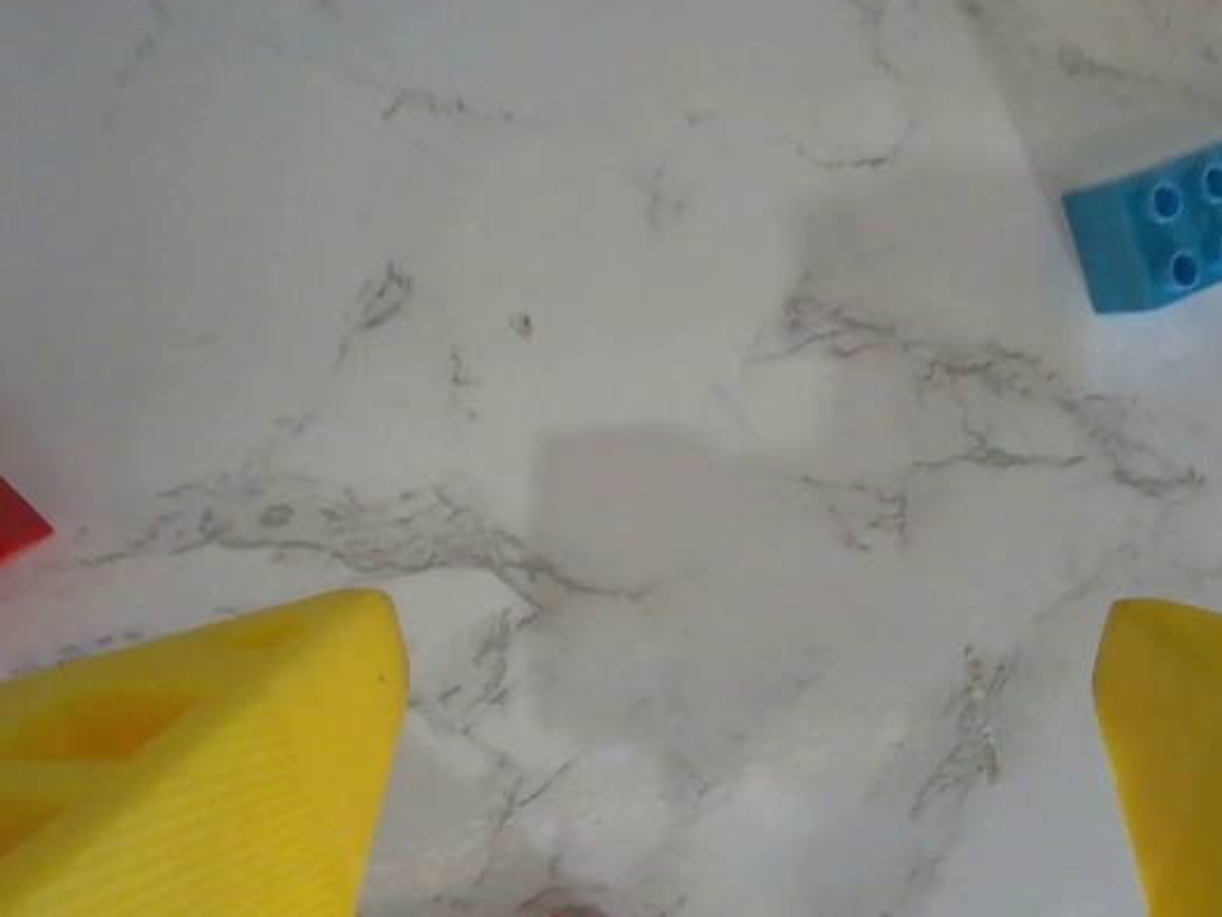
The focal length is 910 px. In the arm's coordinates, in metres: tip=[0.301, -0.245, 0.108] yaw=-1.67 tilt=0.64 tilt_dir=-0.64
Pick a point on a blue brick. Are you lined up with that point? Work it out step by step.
Blue brick: at (1209, 217)
Where the gripper would land, going straight down: (583, 510)
Error right in the image: about 0.141 m
Error up in the image: about 0.065 m
Image right, in the arm's axes = (cos(yaw), sin(yaw)) = (cos(-1.67), sin(-1.67)) = (-0.099, -0.995)
Image up, in the arm's axes = (-sin(yaw), cos(yaw)) = (0.995, -0.099)
Move = error right * image right + error up * image up = 0.141 * (-0.099, -0.995) + 0.065 * (0.995, -0.099) = (0.051, -0.147) m
Target = tip + move = (0.301, -0.245) + (0.051, -0.147) = (0.352, -0.392) m
Length of the move = sqrt(0.051^2 + (-0.147)^2) = 0.156 m
Lined up (within 0.02 m)? 0.156 >= 0.02, so no
